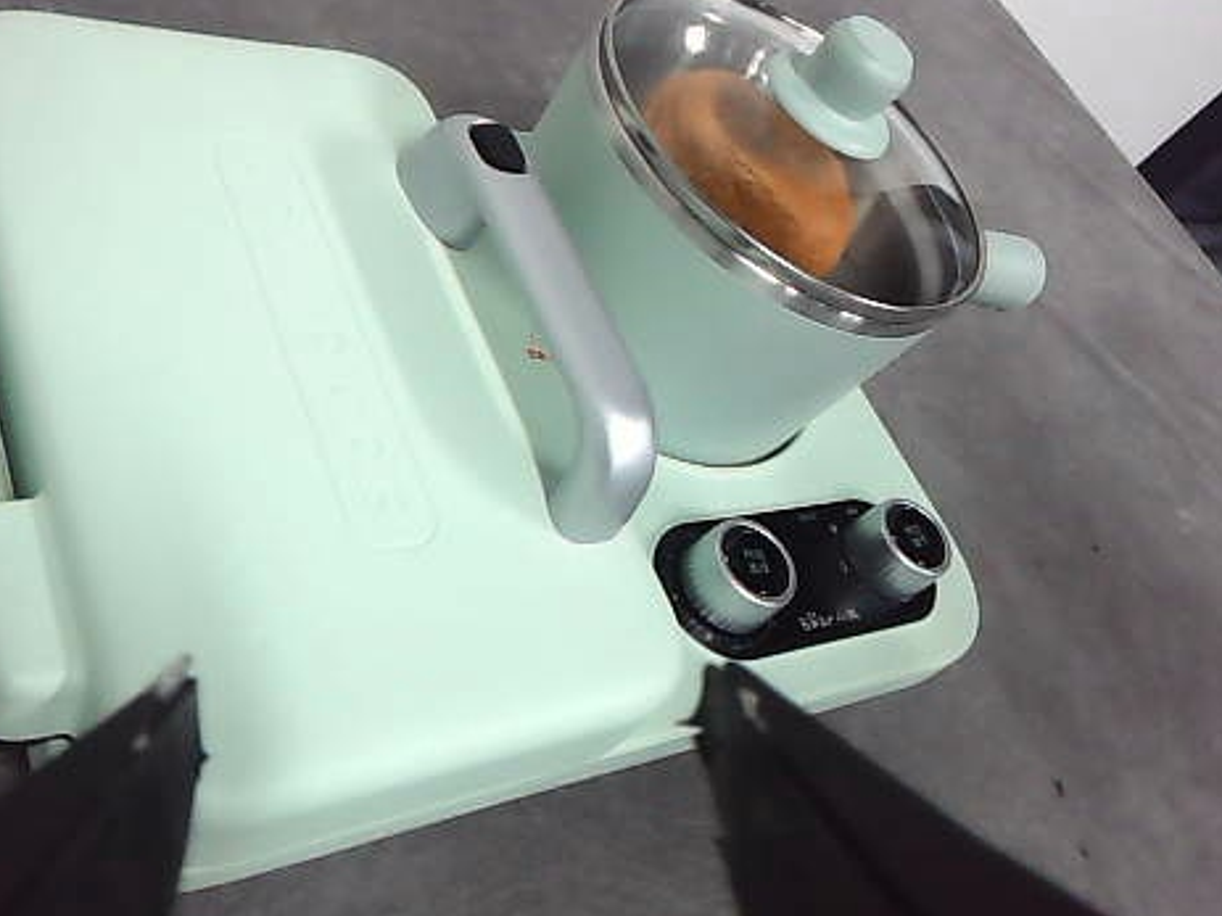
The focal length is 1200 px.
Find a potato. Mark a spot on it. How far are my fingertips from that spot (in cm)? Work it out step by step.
Where the fingertips would meet: pixel (465, 706), depth ≈ 12.3 cm
Potato: pixel (745, 167), depth ≈ 41.3 cm
Forward = object depth − fingertip depth = 41.3 − 12.3 = 29.0 cm
Right of the fingertips ≈ 9.9 cm
Down from the fingertips ≈ -11.6 cm
Straight-line distance = √(forward² + right² + down²) = √(29.0² + 9.9² + (-11.6)²) = 32.8 cm
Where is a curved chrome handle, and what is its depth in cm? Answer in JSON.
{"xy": [560, 349], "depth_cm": 33.4}
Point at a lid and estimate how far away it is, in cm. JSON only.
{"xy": [793, 149], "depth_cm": 40.8}
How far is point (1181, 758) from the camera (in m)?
0.55
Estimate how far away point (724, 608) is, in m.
0.38
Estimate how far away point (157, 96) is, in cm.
37.3
